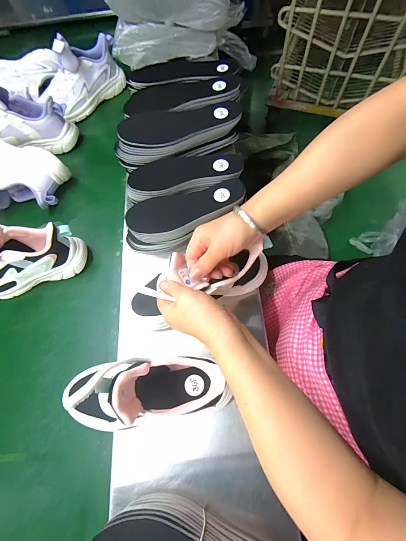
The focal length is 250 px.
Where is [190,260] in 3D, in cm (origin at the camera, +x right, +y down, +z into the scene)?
(-1.6, -1.2, 32.4)

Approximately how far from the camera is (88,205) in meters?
0.55

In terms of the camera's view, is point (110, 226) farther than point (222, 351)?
Yes

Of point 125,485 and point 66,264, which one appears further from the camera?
point 66,264

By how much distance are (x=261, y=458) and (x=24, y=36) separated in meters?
1.48

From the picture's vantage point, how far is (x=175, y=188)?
0.45 metres

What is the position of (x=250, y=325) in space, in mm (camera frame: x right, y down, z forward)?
(98, 113, 523)

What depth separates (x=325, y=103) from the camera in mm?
1388

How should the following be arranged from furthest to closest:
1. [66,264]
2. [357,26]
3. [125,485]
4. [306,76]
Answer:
1. [306,76]
2. [357,26]
3. [66,264]
4. [125,485]

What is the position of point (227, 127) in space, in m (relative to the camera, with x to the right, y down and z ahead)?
(0.048, -0.278, 0.492)

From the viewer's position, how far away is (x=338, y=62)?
1225mm

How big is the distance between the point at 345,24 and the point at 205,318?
151.0cm

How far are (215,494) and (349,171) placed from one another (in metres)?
0.43

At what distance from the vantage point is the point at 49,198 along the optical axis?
0.54 metres

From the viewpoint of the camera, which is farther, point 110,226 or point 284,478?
point 110,226

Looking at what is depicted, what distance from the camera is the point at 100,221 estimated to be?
1.743ft

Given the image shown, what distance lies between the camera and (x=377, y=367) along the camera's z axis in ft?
0.63

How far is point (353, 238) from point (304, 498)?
50.80 inches

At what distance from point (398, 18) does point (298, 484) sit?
1.65 m

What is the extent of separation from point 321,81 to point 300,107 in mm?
153

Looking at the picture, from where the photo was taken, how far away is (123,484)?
33.8 centimetres

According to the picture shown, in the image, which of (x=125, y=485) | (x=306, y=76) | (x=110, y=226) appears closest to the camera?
(x=125, y=485)

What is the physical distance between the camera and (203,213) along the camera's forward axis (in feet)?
1.41
